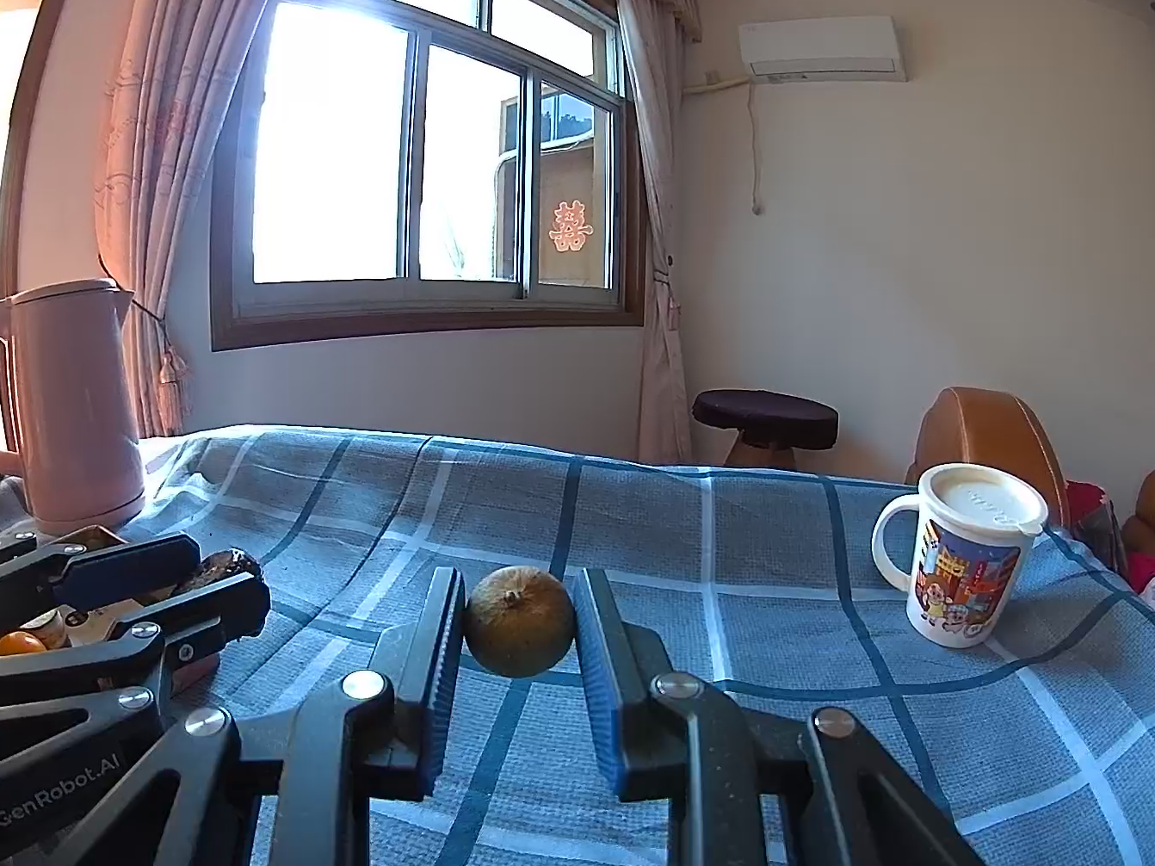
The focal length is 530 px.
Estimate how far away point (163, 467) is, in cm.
49.6
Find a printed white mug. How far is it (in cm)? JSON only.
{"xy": [949, 547], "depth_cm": 23.0}
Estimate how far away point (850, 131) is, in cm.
170.8
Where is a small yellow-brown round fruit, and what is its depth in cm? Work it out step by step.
Location: (519, 613)
Opposite edges: (519, 566), (519, 677)
Apparent size = 677 - 566 = 111 px
Physical size ≈ 2.5 cm
Distance = focal length · physical size / apparent size = 530 · 2.5 / 111 = 11.9 cm
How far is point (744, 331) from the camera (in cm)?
231.3
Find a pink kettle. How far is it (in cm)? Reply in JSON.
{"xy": [79, 465], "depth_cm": 36.5}
